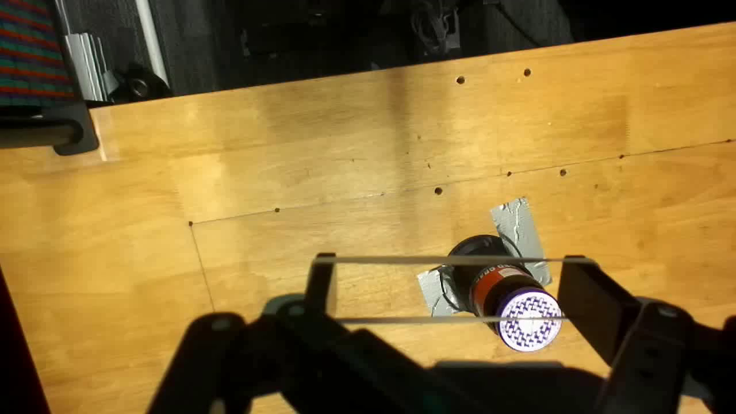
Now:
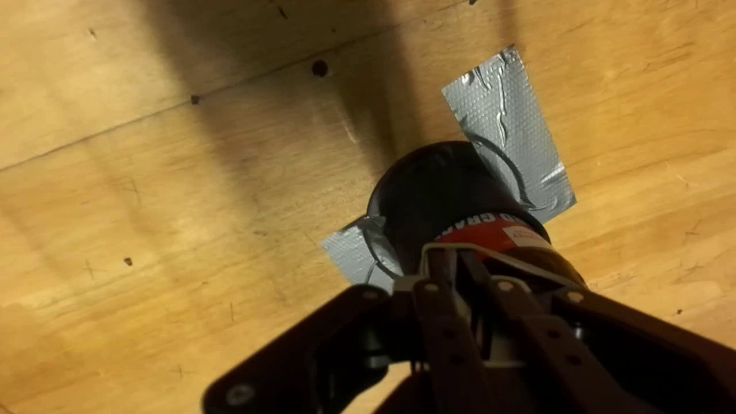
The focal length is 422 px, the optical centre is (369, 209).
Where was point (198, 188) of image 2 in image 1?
[368, 234]
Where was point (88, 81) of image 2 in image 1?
[343, 178]
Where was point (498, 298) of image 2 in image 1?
on the gripper
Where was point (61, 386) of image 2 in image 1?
hidden
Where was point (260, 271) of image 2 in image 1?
[382, 285]
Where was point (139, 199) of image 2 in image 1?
[340, 234]
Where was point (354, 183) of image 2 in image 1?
[441, 247]
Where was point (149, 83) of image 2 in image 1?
[366, 183]
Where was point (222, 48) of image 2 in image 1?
[401, 175]
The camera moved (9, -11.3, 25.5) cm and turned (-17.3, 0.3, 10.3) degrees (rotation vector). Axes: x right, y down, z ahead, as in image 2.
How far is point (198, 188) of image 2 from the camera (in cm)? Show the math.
In image 1: (368, 234)
Lens distortion: small
With the camera's turn undone = (368, 234) rotated by (17.3, -0.3, -10.3) degrees = (359, 105)
Shift in x = 359 - 198 = 161 px
Pixels from centre = 359 - 369 = -10 px
Depth = (focal length * move right - pixels from centre * move ahead) / shift = (422 * 9 - (-10) * 25.5) / 161 = (3798 - (-255)) / 161 = 4053 / 161 = 25.2 cm
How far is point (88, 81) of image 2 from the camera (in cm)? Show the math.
In image 1: (343, 178)
Lens distortion: small
With the camera's turn undone = (343, 178) rotated by (17.3, -0.3, -10.3) degrees = (321, 49)
Shift in x = 321 - 88 = 233 px
Pixels from centre = 321 - 369 = -48 px
Depth = (focal length * move right - pixels from centre * move ahead) / shift = (422 * 9 - (-48) * 25.5) / 233 = (3798 - (-1224)) / 233 = 5022 / 233 = 21.6 cm
